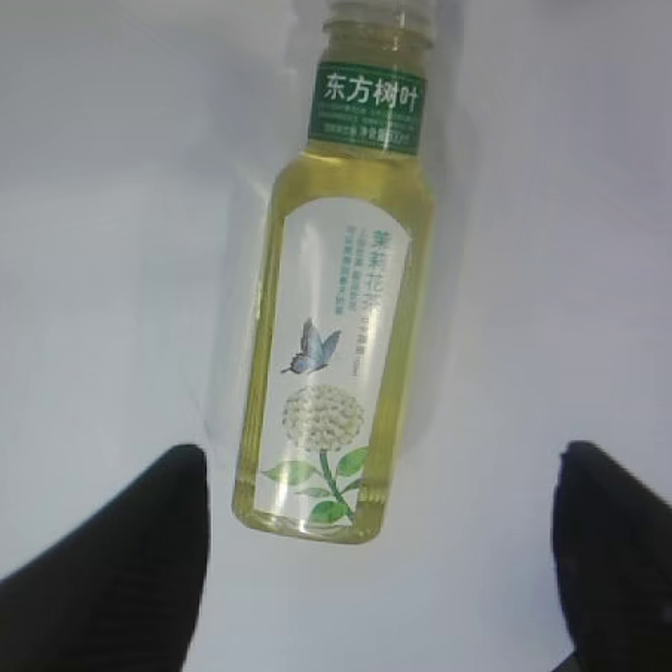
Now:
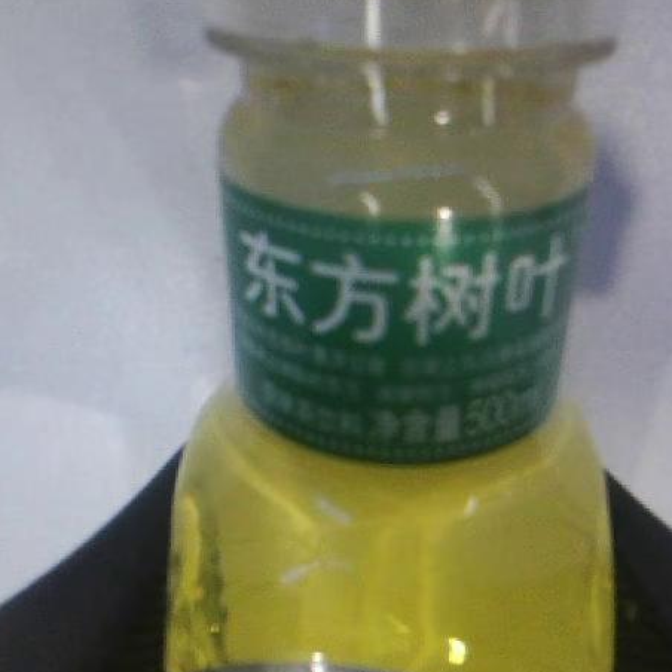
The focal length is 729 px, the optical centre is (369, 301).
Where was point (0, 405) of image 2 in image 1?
[177, 209]
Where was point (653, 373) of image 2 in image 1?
[466, 226]
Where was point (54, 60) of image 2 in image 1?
[251, 59]
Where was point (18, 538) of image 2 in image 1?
[158, 292]
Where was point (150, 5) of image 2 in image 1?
[290, 45]
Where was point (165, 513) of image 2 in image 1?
on the gripper
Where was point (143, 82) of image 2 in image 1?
[281, 72]
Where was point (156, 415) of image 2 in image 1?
[247, 223]
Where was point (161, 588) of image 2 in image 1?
on the gripper
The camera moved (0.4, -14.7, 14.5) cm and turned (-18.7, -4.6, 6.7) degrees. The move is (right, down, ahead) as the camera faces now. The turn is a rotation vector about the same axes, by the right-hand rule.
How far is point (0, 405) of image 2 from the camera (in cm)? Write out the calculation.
Same point in image 1: (177, 209)
Lens distortion: small
Without the rotation = (177, 209) rotated by (18.7, 4.6, -6.7) degrees = (199, -25)
Shift in y = -25 - 405 = -430 px
Pixels from centre = -25 - 301 = -326 px
Depth = (focal length × move down - pixels from centre × move ahead) / shift = (729 × (-14.7) - (-326) × 14.5) / (-430) = (-10716.3 - (-4727)) / (-430) = -5989.3 / (-430) = 13.9 cm
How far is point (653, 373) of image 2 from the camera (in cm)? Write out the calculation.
Same point in image 1: (466, 226)
Lens distortion: small
Without the rotation = (466, 226) rotated by (18.7, 4.6, -6.7) degrees = (514, -51)
Shift in y = -51 - 373 = -424 px
Pixels from centre = -51 - 301 = -352 px
Depth = (focal length × move down - pixels from centre × move ahead) / shift = (729 × (-14.7) - (-352) × 14.5) / (-424) = (-10716.3 - (-5104)) / (-424) = -5612.3 / (-424) = 13.2 cm
